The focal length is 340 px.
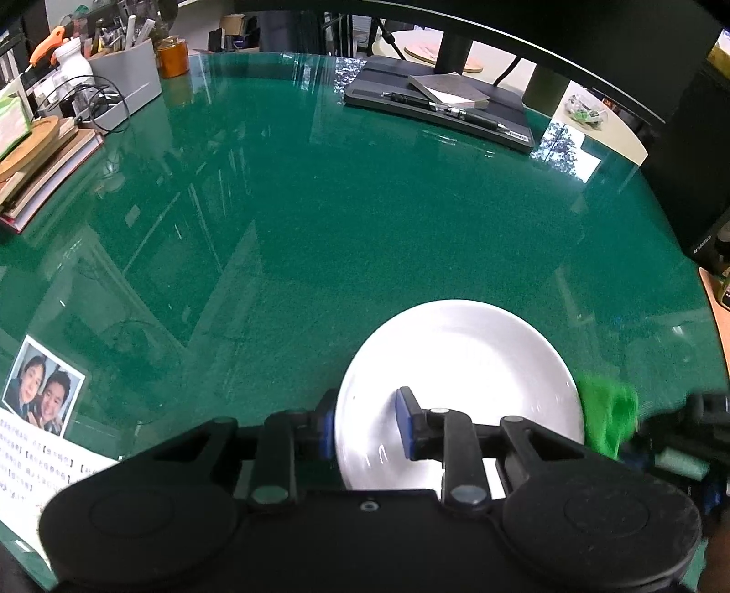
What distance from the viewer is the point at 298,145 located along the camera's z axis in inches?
10.80

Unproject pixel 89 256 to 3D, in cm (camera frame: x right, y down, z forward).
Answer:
(-21.9, -4.5, 19.3)

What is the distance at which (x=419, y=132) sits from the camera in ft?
1.013

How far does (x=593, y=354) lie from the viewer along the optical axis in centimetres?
20.8

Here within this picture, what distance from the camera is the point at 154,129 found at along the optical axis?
0.906 feet

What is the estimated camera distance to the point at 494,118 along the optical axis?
331mm

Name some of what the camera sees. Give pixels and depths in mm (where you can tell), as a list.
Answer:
- white bowl (461, 364): 149 mm
- cloth (609, 410)
- grey organizer (126, 84): 265 mm
- printed sheet (41, 460)
- grey notebook (450, 89): 332 mm
- dark laptop (388, 78): 345 mm

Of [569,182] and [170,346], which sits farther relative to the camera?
[569,182]

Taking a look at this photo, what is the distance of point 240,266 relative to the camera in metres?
0.205

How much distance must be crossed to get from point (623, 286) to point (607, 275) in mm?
21

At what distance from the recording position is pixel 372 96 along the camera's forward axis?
1.038 ft

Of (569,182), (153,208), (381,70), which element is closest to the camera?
(153,208)

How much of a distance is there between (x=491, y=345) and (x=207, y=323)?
0.156 meters

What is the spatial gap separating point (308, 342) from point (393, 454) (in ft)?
0.280

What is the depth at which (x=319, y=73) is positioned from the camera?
0.364 m

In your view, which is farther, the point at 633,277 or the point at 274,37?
the point at 274,37

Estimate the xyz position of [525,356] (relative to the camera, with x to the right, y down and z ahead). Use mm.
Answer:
(72, 20, 146)

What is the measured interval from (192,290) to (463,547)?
203 millimetres
